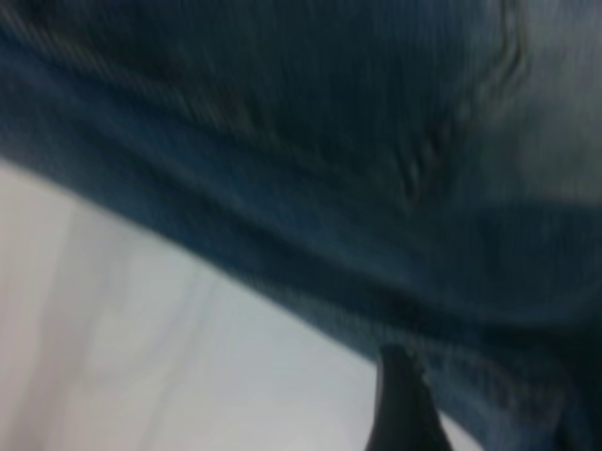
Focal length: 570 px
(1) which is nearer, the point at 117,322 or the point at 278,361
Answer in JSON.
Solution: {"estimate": "point at 278,361"}
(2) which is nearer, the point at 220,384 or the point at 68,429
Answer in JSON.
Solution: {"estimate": "point at 220,384"}
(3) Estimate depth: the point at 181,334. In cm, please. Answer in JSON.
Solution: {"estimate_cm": 30.3}
